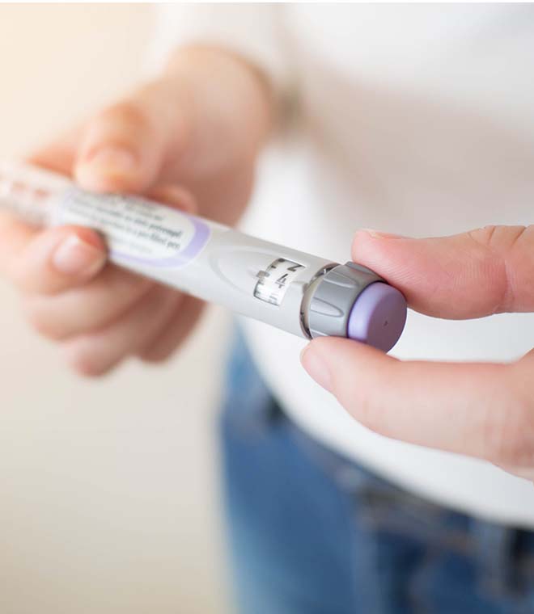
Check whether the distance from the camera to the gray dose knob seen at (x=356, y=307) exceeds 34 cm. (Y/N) N.
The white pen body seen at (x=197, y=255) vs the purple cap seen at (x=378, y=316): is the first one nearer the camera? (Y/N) N.
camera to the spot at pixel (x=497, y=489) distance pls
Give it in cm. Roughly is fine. About 31 cm.
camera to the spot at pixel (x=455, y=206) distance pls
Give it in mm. Roughly 290 mm.
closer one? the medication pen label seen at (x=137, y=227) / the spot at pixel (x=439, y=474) the medication pen label seen at (x=137, y=227)
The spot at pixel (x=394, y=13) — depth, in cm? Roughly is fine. It's roughly 29 cm from the lens.
